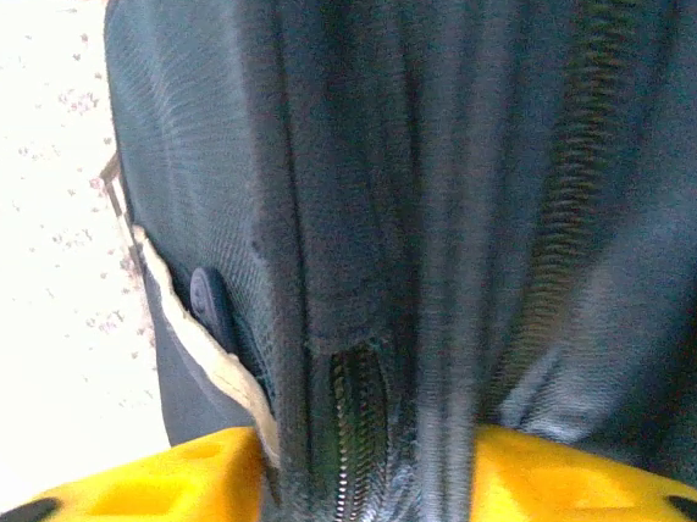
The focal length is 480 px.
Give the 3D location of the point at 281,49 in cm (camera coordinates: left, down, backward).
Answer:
(0.9, -2.8, -6.4)

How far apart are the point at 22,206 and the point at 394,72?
2.218ft

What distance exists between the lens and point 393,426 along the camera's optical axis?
3.11 inches

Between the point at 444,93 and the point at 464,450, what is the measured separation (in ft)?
0.181

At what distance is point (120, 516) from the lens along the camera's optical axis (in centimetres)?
6.2

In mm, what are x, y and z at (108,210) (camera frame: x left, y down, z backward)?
(327, -69, -652)

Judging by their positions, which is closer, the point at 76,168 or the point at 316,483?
the point at 316,483

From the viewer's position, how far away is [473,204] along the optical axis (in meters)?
0.067

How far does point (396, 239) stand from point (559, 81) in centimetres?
3.1

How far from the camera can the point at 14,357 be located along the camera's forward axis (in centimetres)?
58.0

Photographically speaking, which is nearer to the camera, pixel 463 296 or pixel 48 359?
pixel 463 296

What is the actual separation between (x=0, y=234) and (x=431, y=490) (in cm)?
67.1

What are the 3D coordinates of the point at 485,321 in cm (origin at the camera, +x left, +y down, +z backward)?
(-2.1, 0.9, -7.3)

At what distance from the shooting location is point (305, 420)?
7.5 cm

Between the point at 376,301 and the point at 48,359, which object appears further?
the point at 48,359

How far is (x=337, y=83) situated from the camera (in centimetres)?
6.6

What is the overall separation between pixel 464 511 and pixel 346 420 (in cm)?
2.7

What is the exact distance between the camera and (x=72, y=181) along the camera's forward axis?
2.072 feet

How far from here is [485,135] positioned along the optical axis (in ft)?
0.211

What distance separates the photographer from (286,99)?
0.065 meters

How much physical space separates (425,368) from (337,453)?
2.0 centimetres
